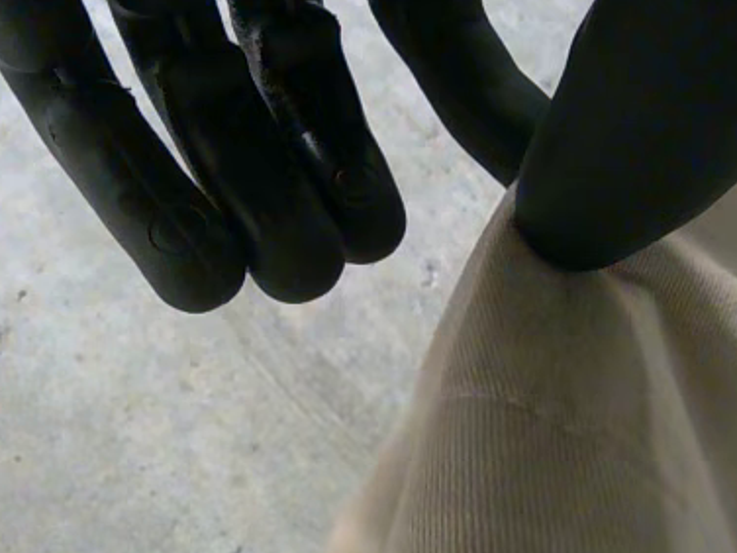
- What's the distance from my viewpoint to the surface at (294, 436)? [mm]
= 684
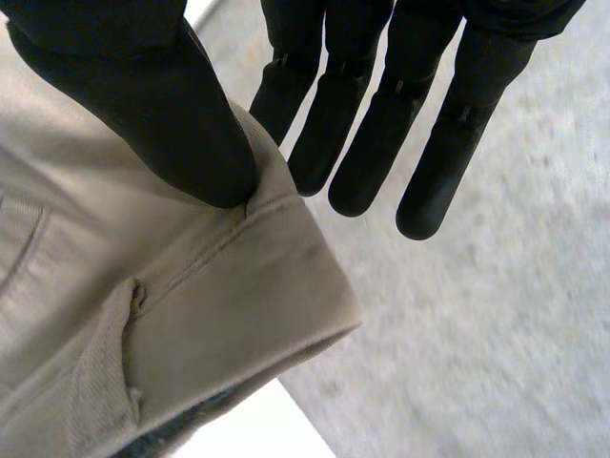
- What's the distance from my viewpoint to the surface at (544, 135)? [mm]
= 561
